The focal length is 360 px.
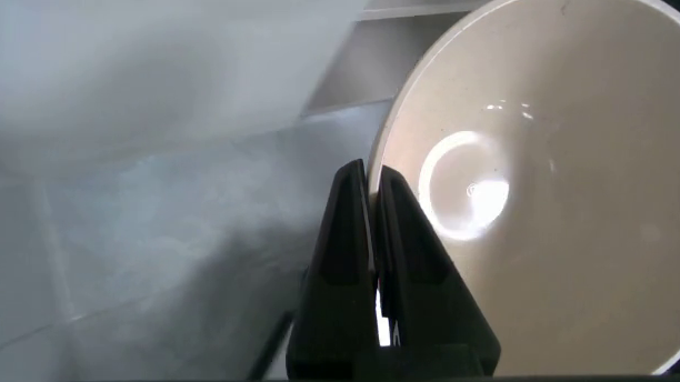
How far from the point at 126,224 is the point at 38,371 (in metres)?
0.239

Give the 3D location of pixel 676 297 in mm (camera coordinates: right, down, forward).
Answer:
(128, 40, 134)

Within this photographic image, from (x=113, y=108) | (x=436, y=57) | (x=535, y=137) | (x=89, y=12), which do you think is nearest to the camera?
(x=436, y=57)

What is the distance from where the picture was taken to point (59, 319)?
0.569 m

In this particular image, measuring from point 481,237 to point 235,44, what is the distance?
0.867 ft

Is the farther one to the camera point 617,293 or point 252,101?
point 252,101

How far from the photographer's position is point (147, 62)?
0.301m

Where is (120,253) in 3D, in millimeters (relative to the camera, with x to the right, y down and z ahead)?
(-380, 109, 623)

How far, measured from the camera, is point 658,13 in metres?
0.115

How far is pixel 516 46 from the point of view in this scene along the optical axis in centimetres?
13.8

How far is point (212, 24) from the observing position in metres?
0.279

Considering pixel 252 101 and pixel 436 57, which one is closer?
pixel 436 57

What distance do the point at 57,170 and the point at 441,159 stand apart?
543 mm

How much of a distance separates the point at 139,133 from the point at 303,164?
1.127 feet

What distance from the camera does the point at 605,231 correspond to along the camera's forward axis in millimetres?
157

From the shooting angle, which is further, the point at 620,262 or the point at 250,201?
the point at 250,201

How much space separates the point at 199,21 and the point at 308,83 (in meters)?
0.211

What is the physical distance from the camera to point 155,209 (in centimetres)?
64.9

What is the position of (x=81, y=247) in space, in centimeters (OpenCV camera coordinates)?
(-43.6, 9.5, 60.5)

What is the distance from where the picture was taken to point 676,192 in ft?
0.450

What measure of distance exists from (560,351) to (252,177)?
63.0 centimetres

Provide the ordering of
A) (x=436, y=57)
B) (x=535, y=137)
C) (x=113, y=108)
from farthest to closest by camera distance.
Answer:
(x=113, y=108) > (x=535, y=137) > (x=436, y=57)

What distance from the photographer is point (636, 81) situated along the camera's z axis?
135 mm
